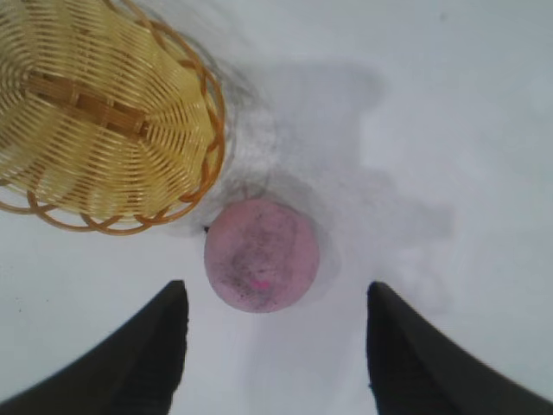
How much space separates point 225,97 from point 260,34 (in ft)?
0.127

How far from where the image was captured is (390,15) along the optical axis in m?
0.239

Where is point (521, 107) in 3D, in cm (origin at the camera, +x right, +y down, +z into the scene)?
(13.1, -4.9, 24.3)

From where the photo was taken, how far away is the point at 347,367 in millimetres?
272

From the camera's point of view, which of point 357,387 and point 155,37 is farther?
point 357,387

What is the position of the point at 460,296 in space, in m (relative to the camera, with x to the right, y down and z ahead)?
(0.105, 0.058, 0.260)

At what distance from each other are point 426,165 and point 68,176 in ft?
0.642

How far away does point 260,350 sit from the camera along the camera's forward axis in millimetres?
273

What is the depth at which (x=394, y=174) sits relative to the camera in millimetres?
250

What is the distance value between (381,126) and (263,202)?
0.079 metres

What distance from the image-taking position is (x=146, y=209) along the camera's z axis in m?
0.232

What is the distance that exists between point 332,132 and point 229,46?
0.074m

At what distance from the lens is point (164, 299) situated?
107mm

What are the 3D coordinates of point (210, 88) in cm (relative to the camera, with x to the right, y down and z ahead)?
(-3.8, -6.1, 24.6)

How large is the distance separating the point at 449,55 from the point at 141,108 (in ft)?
0.553

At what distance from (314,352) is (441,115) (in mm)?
157

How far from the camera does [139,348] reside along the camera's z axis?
0.086 metres

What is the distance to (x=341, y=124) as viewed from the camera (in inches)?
9.74

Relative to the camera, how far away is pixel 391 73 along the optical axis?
0.797ft
